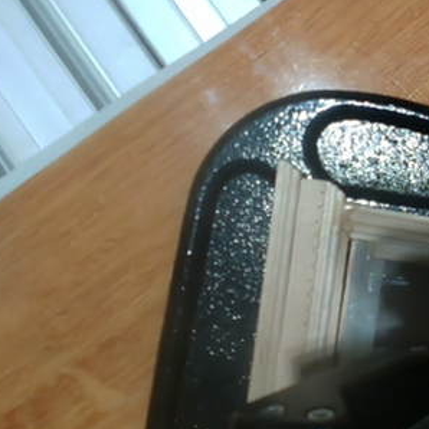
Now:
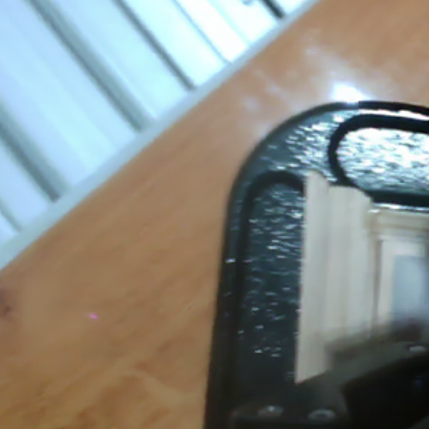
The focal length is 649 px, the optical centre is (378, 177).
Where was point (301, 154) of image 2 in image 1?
[277, 143]
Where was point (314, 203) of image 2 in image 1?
[285, 196]
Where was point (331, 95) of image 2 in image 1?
[312, 83]
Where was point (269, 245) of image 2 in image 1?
[233, 238]
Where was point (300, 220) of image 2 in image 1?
[268, 213]
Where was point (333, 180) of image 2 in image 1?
[307, 172]
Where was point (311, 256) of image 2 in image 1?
[277, 253]
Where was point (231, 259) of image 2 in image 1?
[189, 251]
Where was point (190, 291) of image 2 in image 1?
[142, 284]
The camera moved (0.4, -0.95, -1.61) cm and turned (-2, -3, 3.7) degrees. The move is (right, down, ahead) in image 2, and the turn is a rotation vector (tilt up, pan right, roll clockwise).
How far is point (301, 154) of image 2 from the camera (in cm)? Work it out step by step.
Match in image 1: (277, 143)
Lens distortion: small
Without the rotation = (277, 143) rotated by (2, 3, -3.7) degrees = (309, 126)
Parallax in y = 126 - 154 = -28 px
Pixels from centre = 126 - 177 = -51 px
Depth = (focal length * move down - pixels from centre * move ahead) / parallax = (649 * (-0.95) - (-51) * (-1.61)) / (-28) = (-616.55 - 82.11) / (-28) = -698.66 / (-28) = 25.0 cm
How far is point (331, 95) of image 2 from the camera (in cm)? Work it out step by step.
Match in image 1: (312, 83)
Lens distortion: small
Without the rotation = (312, 83) rotated by (2, 3, -3.7) degrees = (339, 64)
Parallax in y = 64 - 95 = -31 px
Pixels from centre = 64 - 177 = -113 px
Depth = (focal length * move down - pixels from centre * move ahead) / parallax = (649 * (-0.95) - (-113) * (-1.61)) / (-31) = (-616.55 - 181.93) / (-31) = -798.48 / (-31) = 25.8 cm
